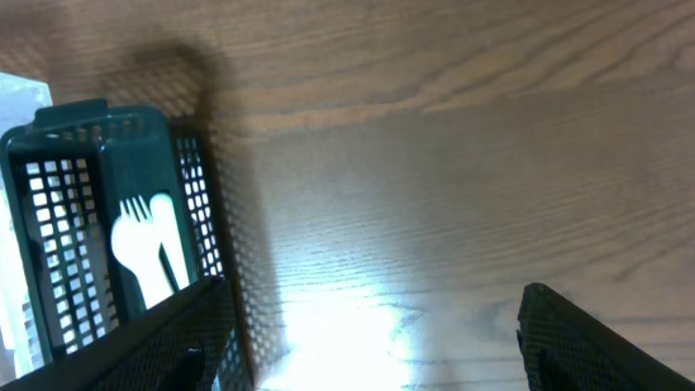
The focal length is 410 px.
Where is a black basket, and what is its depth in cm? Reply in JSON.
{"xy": [95, 155], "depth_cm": 37.2}
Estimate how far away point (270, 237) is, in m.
0.380
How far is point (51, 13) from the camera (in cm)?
37.8
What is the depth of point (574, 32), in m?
0.354
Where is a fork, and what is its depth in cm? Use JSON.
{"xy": [136, 237], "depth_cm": 37.2}
